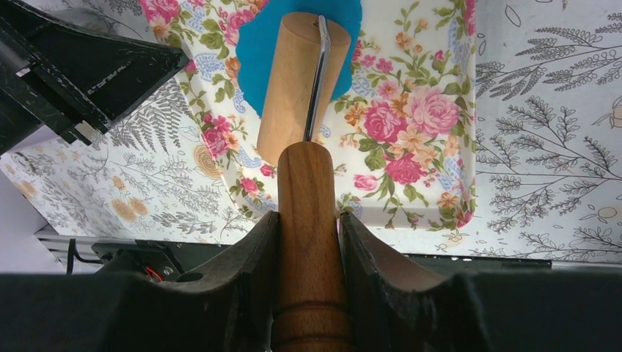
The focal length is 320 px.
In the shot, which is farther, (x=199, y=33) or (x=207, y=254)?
(x=207, y=254)

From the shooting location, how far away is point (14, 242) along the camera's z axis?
2.016 ft

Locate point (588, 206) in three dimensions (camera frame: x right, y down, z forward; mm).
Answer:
(180, 18, 205)

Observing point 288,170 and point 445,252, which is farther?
point 445,252

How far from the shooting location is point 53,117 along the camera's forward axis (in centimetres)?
17.8

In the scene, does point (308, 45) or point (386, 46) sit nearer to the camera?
point (308, 45)

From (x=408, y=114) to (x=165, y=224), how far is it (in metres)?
0.350

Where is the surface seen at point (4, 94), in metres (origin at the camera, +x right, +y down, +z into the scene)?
(-0.168, -0.046, 0.171)

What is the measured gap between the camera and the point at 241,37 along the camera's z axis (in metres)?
0.226

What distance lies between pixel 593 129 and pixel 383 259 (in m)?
0.177

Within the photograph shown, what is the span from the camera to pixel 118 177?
39.9 cm

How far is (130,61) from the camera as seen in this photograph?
21.7 cm

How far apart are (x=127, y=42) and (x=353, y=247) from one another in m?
0.215

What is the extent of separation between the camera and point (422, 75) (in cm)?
19.6

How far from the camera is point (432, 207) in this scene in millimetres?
249

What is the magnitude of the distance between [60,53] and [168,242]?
30.6 centimetres

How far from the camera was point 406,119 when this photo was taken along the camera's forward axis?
21.6 cm

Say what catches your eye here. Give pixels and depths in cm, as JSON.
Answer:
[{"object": "metal bracket", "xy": [317, 81], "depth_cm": 16.0}, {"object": "dough", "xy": [257, 44], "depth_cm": 22.4}, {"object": "floral pink mat", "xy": [418, 110], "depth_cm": 21.0}, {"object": "pale wooden drum", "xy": [290, 87], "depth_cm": 18.1}, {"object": "fern-printed tablecloth", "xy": [543, 132], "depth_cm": 19.0}]
